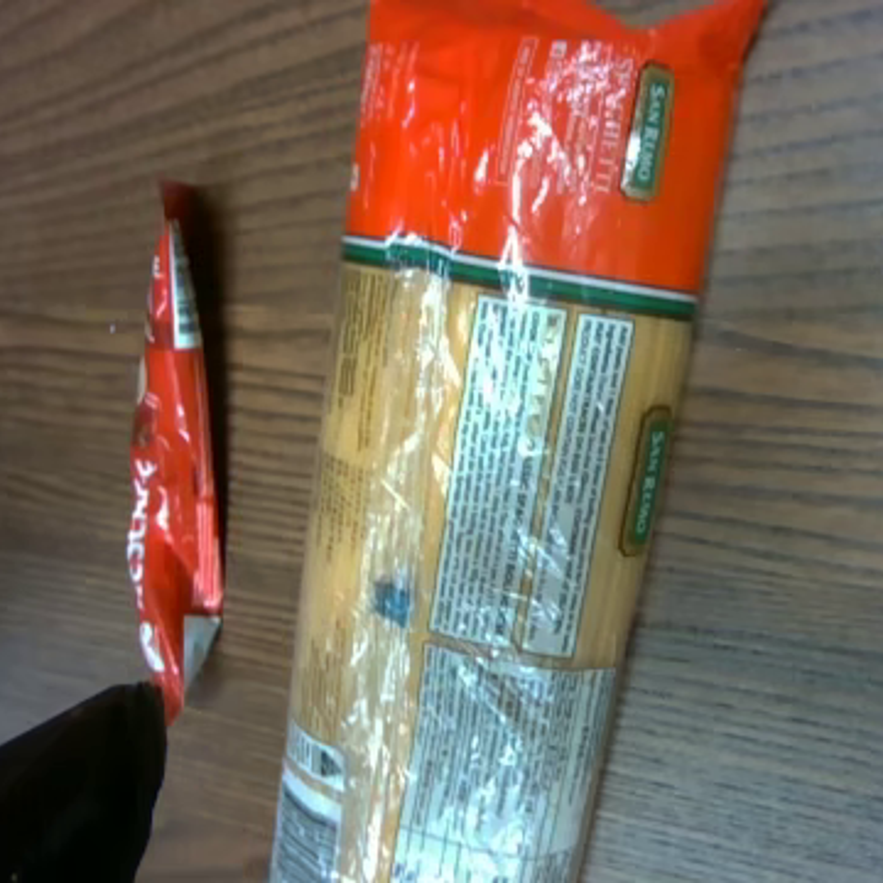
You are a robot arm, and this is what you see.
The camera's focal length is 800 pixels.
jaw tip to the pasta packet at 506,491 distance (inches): 3
